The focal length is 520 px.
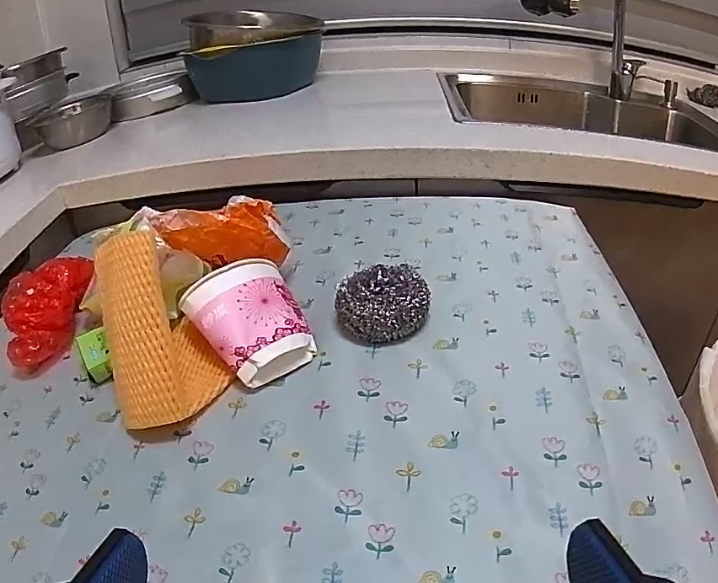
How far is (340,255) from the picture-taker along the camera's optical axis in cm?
53.1

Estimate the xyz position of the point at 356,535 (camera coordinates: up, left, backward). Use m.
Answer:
(-0.136, 0.001, -0.267)

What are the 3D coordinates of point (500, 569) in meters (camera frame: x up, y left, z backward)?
(-0.146, -0.077, -0.241)

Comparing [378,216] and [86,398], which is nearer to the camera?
[86,398]

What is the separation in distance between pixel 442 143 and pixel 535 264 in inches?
8.21

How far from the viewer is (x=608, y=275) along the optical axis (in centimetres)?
47.5

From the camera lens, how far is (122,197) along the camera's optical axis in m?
0.661

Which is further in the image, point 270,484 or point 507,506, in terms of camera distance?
point 270,484

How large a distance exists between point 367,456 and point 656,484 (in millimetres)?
190

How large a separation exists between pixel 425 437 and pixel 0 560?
0.306 meters

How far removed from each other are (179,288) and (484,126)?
0.485 metres

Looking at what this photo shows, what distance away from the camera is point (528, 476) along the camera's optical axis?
0.290 m

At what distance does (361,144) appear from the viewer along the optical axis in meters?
0.629

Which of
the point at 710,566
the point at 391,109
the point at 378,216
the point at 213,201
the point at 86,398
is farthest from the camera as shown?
the point at 391,109

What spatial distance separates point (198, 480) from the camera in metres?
0.307

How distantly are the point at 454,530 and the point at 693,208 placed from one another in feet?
1.977

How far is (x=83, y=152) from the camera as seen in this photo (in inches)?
30.99

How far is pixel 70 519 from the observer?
0.282 m

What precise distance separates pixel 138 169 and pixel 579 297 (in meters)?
0.560

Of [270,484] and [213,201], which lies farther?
[213,201]

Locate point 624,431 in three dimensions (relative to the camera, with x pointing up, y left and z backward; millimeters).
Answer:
(-89, -182, -311)

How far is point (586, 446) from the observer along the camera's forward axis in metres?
0.304

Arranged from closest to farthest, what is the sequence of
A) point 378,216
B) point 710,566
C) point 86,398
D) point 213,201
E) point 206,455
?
point 710,566 < point 206,455 < point 86,398 < point 378,216 < point 213,201
